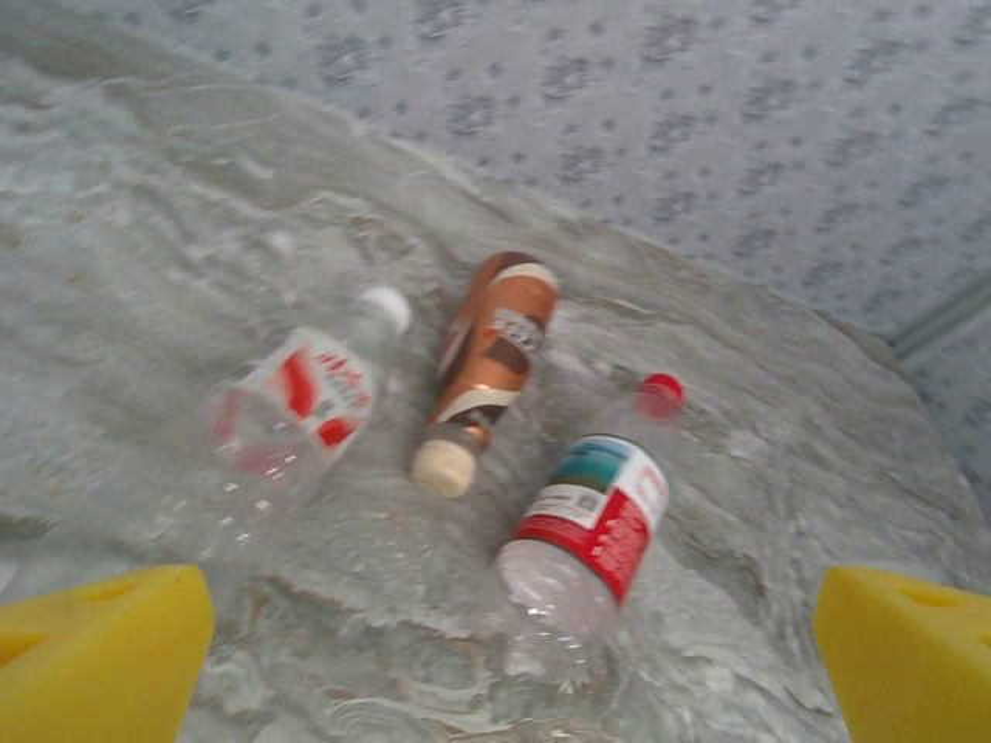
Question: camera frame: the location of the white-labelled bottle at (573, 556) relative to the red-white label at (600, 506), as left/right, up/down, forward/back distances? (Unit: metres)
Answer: Left by 0.016 meters; down by 0.018 meters; back by 0.024 meters

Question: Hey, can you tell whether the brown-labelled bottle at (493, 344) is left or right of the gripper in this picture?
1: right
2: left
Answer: 2

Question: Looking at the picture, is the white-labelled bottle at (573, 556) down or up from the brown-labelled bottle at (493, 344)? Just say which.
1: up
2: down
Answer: 2

